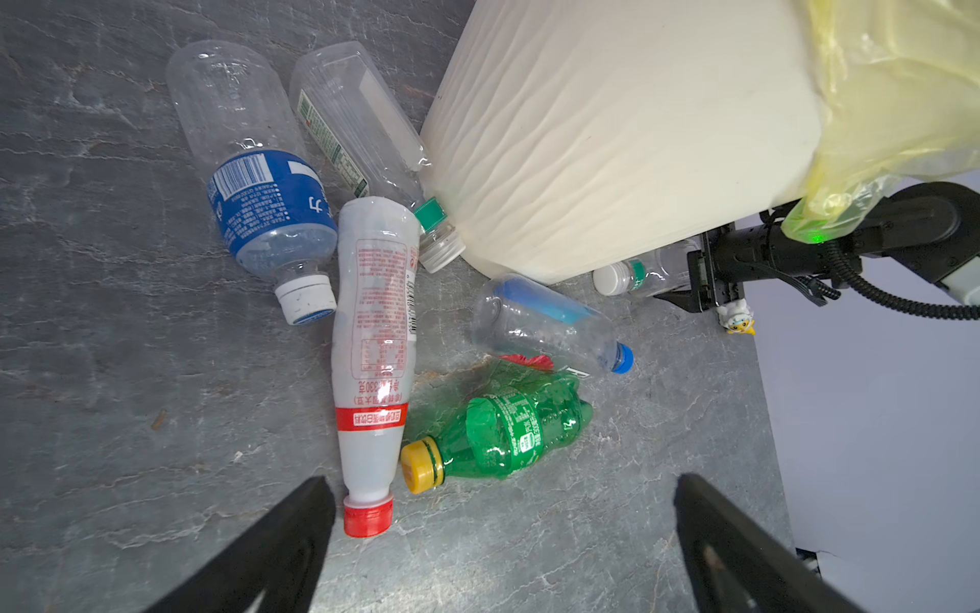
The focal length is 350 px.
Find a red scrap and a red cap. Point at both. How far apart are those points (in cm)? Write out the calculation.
Red scrap: at (527, 361), depth ≈ 29.9 cm
Red cap: at (369, 519), depth ≈ 21.7 cm
Offset across the image ≈ 13.4 cm
Depth offset = 29.9 − 21.7 = 8.2 cm
Total distance = √(offset across the image² + depth offset²) = √(13.4² + 8.2²) = 15.7 cm
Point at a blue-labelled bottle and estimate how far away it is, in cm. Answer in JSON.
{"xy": [265, 212], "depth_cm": 19.5}
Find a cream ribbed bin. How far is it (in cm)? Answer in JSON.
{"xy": [610, 132], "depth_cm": 17.5}
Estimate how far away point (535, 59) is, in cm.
18.2
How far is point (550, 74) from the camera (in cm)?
17.9
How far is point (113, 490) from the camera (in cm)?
18.2
